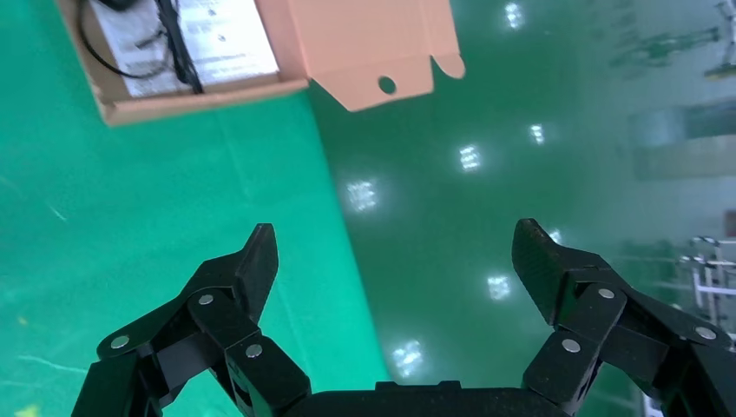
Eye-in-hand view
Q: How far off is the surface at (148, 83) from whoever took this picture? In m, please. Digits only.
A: 0.329
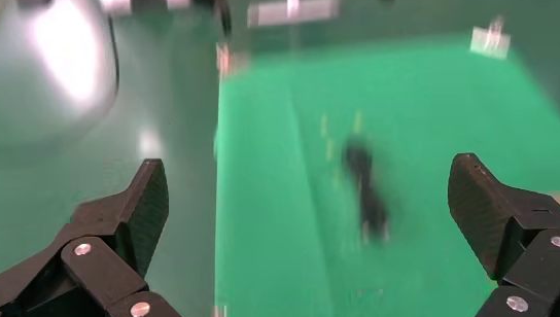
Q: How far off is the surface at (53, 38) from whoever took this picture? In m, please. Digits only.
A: 1.060
